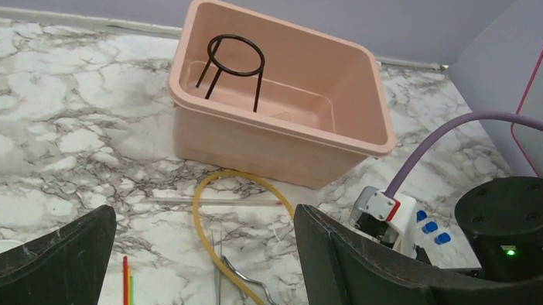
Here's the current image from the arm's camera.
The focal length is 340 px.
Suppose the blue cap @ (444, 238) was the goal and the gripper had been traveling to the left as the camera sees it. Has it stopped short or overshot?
overshot
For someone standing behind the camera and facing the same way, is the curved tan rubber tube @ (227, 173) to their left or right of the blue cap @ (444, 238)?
left
